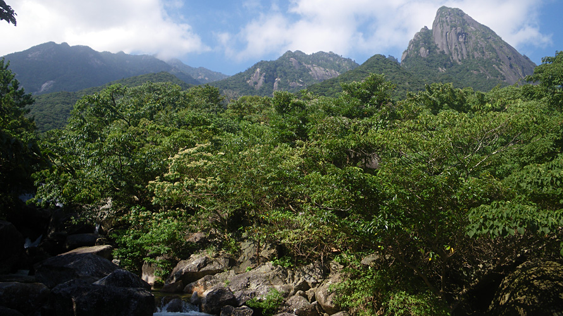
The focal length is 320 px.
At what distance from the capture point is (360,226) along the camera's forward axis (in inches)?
270

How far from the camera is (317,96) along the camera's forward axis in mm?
22156

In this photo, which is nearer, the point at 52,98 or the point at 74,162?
the point at 74,162

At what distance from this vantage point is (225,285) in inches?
444

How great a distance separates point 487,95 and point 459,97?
992 cm

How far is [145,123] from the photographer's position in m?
19.6

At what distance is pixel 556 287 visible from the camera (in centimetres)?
657

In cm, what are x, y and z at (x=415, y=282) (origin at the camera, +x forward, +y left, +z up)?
(812, -345, -319)

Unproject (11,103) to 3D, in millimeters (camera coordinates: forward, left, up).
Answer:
(30703, 26173, 5308)

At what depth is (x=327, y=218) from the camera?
7.35 m

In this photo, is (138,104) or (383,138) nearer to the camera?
(383,138)

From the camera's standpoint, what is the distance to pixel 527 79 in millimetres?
22266

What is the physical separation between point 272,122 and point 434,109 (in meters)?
17.7

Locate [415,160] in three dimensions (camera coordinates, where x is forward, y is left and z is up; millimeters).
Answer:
(9461, -4018, -85)

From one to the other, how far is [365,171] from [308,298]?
5.42 metres

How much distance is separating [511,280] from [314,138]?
846 cm

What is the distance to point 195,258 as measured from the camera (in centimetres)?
1312

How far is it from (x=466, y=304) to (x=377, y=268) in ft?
7.90

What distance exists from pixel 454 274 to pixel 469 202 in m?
3.29

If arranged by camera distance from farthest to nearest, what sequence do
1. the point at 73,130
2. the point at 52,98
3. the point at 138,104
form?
the point at 52,98
the point at 138,104
the point at 73,130

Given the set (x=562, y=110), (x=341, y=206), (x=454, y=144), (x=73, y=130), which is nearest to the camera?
(x=341, y=206)

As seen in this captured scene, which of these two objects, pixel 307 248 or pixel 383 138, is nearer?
pixel 383 138

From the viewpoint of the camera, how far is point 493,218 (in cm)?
543
